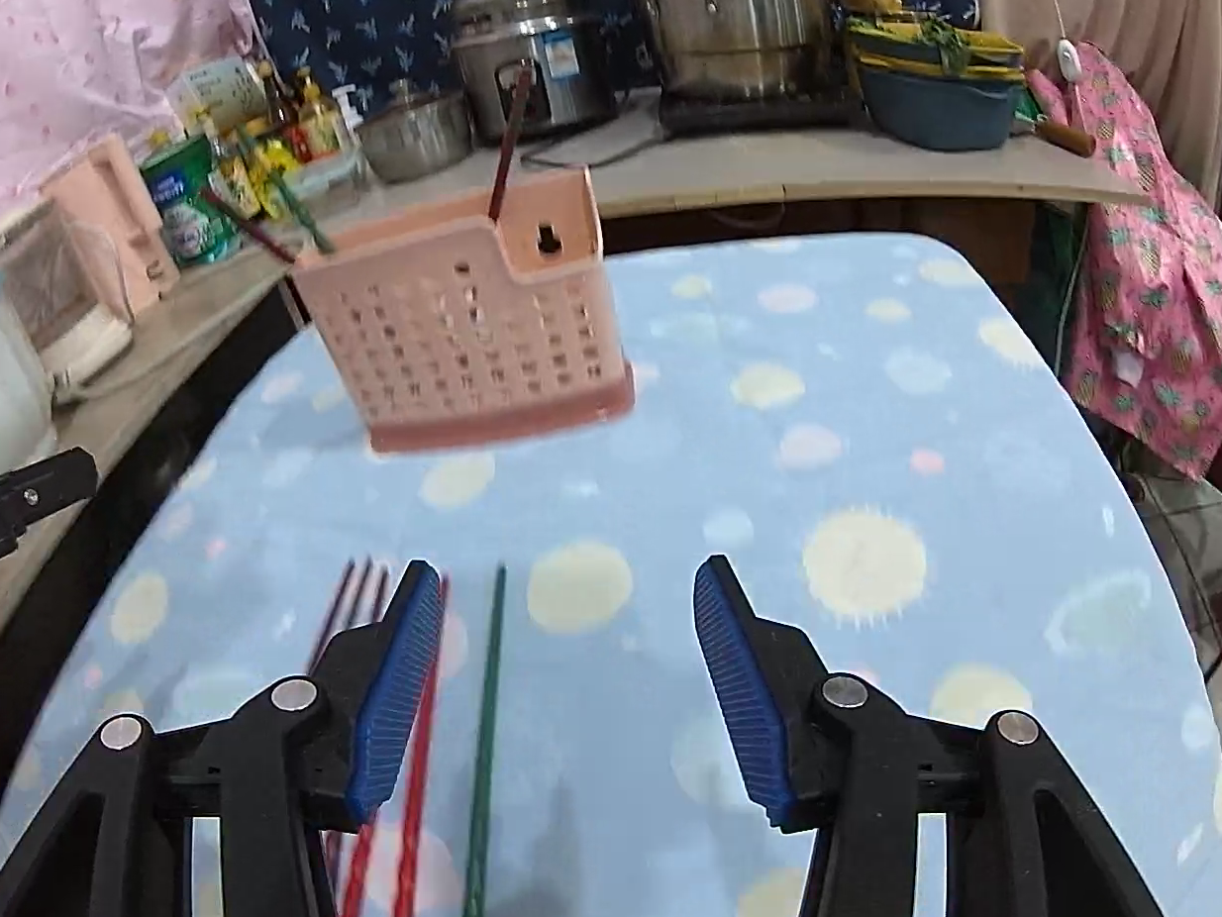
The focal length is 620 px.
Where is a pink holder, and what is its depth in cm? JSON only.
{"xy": [461, 328], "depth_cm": 34.9}
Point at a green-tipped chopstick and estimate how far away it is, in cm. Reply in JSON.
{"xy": [477, 838], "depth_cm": 20.3}
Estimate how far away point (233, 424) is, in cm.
50.9
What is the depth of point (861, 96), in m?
0.677
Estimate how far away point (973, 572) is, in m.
0.235
